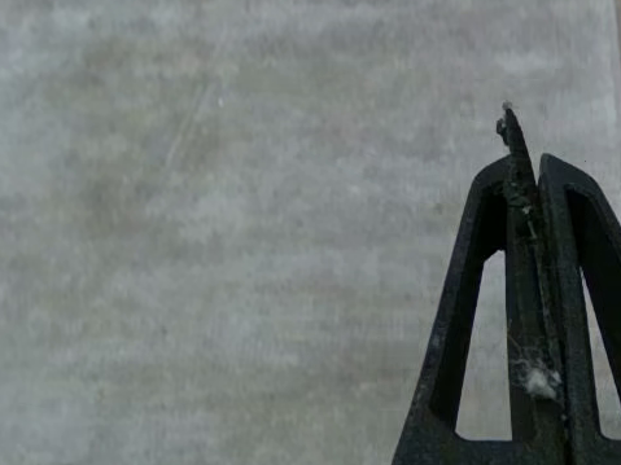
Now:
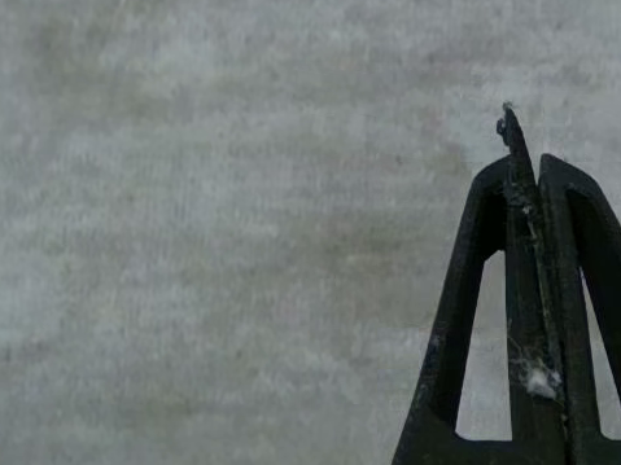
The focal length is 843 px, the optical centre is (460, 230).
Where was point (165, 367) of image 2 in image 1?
out of view
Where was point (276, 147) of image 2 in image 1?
[298, 285]
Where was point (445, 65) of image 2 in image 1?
[450, 214]
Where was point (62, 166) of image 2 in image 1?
[104, 302]
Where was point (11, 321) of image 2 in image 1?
[43, 444]
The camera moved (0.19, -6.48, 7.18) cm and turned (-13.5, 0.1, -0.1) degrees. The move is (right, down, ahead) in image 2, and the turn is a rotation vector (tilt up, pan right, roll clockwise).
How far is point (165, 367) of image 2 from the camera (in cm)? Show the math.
Match in image 1: out of view, so can't triangulate
Depth by eye ~ 68.0 cm
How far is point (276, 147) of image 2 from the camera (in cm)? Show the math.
Match in image 1: (298, 285)
Lens distortion: small
Corrected for the turn = (298, 285) rotated by (13.5, -0.1, 0.1) degrees = (294, 85)
Parallax in y = 85 - 147 = -62 px
Pixels from centre = 85 - 230 = -145 px
Depth = (focal length * move down - pixels from centre * move ahead) / parallax = (843 * (-6.48) - (-145) * 7.18) / (-62) = (-5462.64 - (-1041.1)) / (-62) = -4421.54 / (-62) = 71.3 cm
